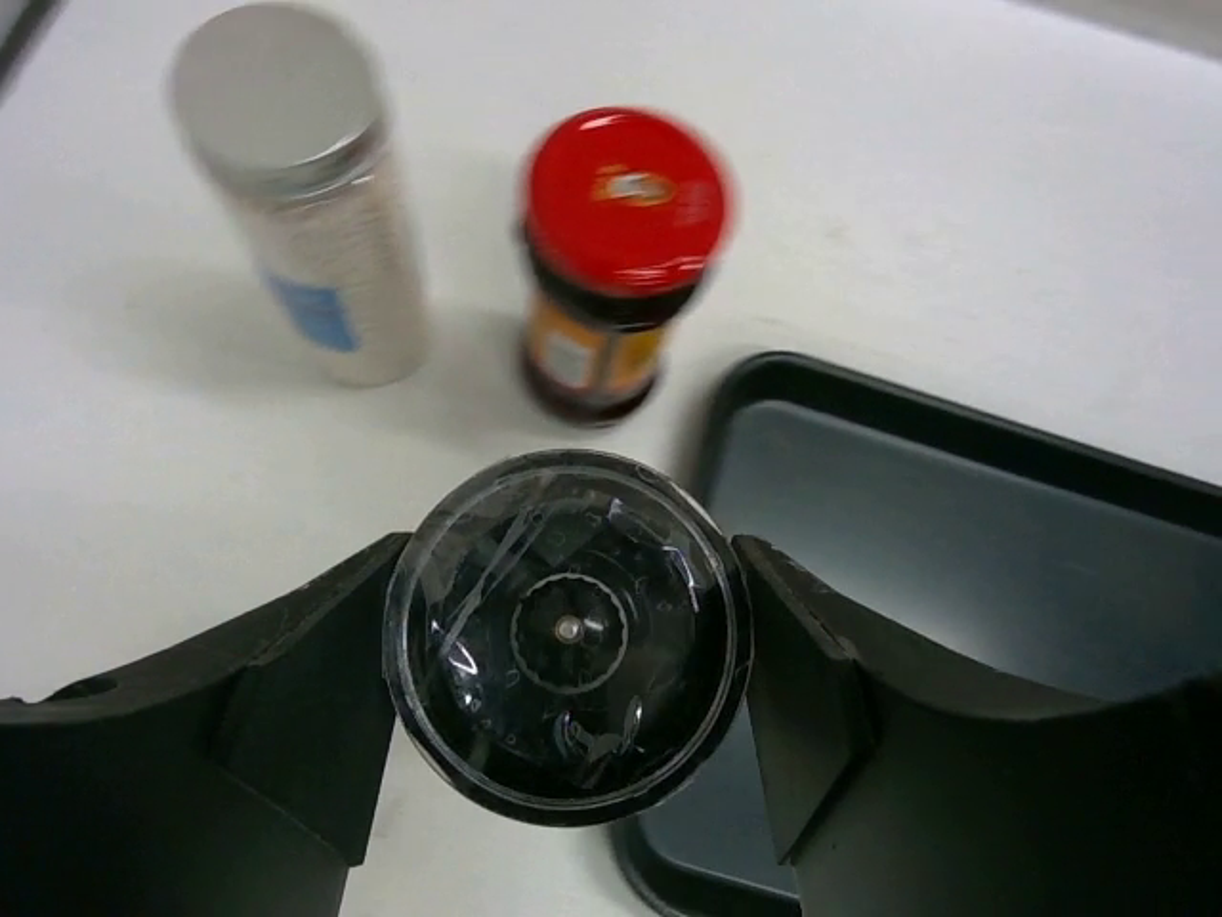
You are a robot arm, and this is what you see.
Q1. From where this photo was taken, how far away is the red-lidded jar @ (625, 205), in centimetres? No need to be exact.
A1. 23cm

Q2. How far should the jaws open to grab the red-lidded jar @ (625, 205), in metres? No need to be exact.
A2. 0.06m

